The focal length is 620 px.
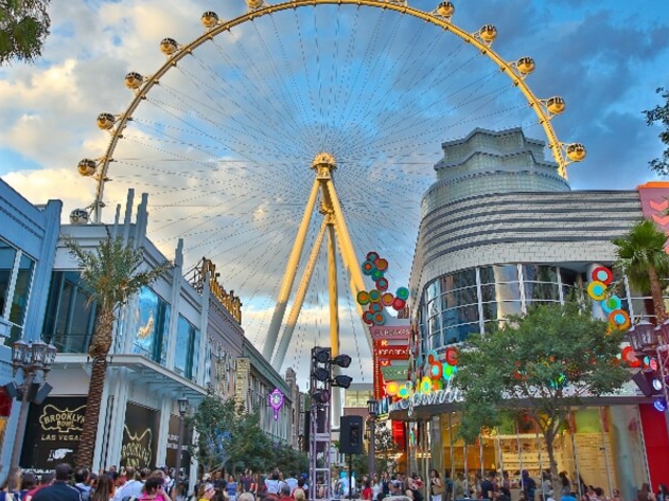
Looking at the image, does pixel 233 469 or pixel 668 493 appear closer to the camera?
pixel 668 493

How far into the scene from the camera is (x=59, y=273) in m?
27.1

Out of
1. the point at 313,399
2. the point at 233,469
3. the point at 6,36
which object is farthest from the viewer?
the point at 233,469

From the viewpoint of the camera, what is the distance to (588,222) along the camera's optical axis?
36.3 metres

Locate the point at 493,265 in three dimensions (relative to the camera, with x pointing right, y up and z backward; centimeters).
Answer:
(925, -86, -3609)

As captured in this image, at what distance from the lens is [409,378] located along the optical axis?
175ft

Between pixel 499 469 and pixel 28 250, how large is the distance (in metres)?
25.7

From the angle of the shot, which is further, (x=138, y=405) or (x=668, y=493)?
(x=138, y=405)

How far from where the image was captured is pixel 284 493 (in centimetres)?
1062

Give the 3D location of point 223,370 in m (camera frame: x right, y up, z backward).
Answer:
(-8.55, -9.21, -47.79)

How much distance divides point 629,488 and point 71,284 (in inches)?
1116

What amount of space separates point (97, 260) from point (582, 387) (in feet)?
66.0

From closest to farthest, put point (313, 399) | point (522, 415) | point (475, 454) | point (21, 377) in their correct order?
point (313, 399), point (21, 377), point (522, 415), point (475, 454)

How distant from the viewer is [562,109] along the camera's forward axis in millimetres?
37659

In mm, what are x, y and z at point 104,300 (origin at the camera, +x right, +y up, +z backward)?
(-8064, -1747, -21816)

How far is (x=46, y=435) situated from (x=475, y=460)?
22.4 meters

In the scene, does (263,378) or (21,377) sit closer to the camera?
(21,377)

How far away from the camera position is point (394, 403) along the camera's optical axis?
40.5 metres

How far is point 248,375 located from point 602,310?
1287 inches

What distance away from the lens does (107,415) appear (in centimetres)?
2623

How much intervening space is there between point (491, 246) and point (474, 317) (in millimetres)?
4336

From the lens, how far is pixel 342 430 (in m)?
19.0

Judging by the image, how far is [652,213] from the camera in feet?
119
